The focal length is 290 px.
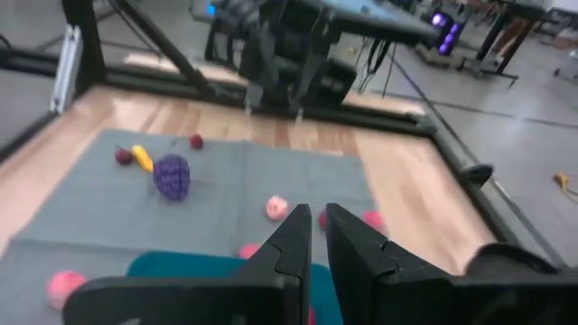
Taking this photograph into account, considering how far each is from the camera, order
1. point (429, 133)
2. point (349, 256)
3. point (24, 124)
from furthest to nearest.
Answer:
point (429, 133) > point (24, 124) > point (349, 256)

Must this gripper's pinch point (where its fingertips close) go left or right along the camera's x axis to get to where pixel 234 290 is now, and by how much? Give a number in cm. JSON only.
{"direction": "left", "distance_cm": 1.7}

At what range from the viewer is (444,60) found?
13.299ft

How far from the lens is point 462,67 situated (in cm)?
417.8

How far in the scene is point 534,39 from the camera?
5330 millimetres

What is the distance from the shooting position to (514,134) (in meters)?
2.89

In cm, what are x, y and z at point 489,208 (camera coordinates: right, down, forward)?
(33.9, 7.6, 49.5)

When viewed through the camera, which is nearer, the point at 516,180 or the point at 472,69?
the point at 516,180

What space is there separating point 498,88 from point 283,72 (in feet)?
15.36

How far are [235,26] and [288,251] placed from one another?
0.32 meters

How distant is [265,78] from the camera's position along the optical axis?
33.6 cm

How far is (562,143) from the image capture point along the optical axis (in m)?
2.96

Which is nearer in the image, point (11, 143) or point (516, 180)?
point (11, 143)

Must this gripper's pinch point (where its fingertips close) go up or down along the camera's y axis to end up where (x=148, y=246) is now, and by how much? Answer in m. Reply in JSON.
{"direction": "down", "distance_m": 0.076}

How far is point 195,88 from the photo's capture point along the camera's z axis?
613 millimetres

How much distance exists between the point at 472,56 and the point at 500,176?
2.73 m

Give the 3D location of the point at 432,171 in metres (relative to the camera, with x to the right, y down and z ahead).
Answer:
(0.282, 0.013, 0.579)

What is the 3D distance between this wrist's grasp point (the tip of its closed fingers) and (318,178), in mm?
384

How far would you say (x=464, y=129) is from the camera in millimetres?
2757

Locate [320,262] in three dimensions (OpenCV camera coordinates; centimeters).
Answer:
(3.8, 12.2, 36.4)

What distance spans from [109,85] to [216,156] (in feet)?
0.98

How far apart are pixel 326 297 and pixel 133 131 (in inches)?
16.08

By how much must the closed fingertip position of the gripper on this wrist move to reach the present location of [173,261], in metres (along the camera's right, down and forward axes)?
(-0.117, 0.070, 0.159)

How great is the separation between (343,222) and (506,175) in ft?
9.05

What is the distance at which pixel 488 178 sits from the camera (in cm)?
56.2

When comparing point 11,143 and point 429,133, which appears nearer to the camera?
point 11,143

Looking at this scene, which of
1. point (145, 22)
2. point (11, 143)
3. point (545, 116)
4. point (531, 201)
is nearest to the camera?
point (11, 143)
